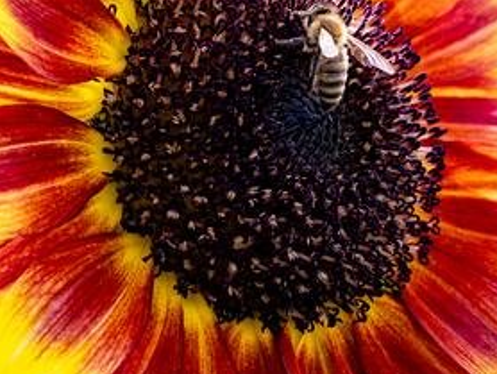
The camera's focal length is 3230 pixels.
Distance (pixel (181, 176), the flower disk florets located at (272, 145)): 13 millimetres
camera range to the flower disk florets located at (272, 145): 437 millimetres
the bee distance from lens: 428 millimetres
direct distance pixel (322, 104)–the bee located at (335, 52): 13 millimetres
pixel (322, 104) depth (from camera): 438 millimetres
